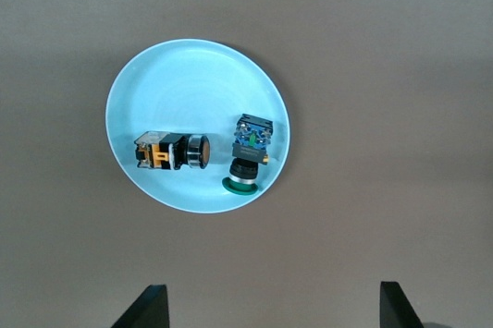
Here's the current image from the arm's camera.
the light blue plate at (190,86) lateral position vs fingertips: left by 10 centimeters
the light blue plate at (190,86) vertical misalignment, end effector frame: up by 11 centimeters
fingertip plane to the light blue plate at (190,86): 21 centimeters
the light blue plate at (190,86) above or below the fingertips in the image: above
